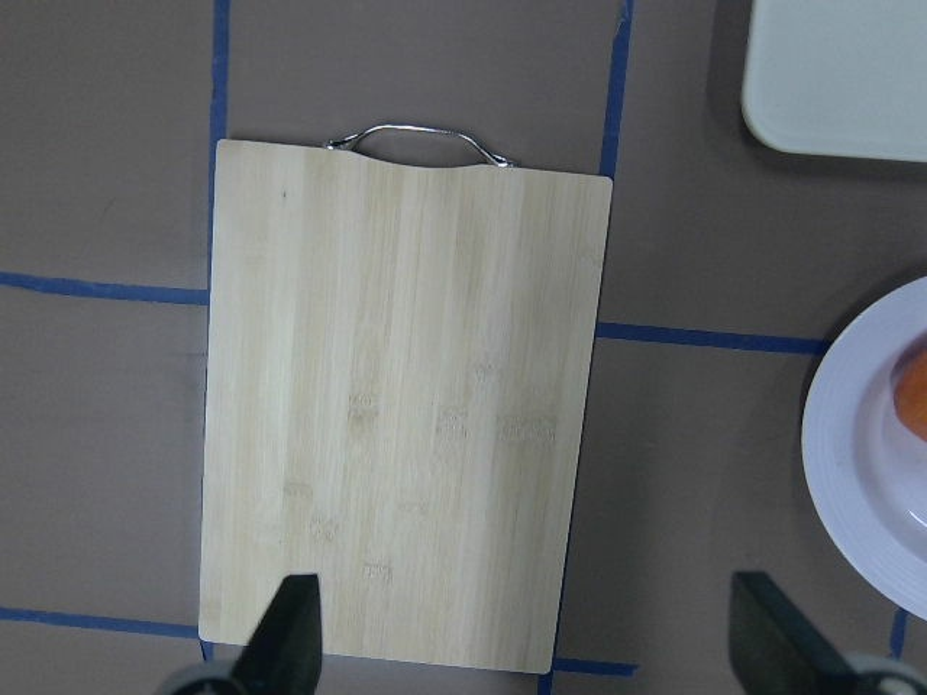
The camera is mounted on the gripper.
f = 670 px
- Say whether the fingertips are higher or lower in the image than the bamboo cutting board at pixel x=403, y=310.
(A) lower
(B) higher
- (A) lower
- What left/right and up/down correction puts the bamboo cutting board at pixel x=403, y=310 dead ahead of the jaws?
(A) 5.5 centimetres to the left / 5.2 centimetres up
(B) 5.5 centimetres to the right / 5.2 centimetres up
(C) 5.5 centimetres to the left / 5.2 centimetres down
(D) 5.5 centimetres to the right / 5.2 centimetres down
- (A) 5.5 centimetres to the left / 5.2 centimetres up
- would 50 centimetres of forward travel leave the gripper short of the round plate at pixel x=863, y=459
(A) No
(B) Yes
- (A) No
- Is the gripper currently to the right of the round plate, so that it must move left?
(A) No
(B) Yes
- (A) No
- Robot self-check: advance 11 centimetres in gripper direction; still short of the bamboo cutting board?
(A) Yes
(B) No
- (A) Yes
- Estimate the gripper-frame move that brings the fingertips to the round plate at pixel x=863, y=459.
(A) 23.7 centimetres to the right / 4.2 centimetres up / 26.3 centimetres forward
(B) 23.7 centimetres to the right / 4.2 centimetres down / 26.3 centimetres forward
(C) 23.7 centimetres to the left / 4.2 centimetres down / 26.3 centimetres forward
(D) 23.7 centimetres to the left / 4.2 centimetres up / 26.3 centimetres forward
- (B) 23.7 centimetres to the right / 4.2 centimetres down / 26.3 centimetres forward
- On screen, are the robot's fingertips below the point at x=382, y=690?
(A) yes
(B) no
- (B) no
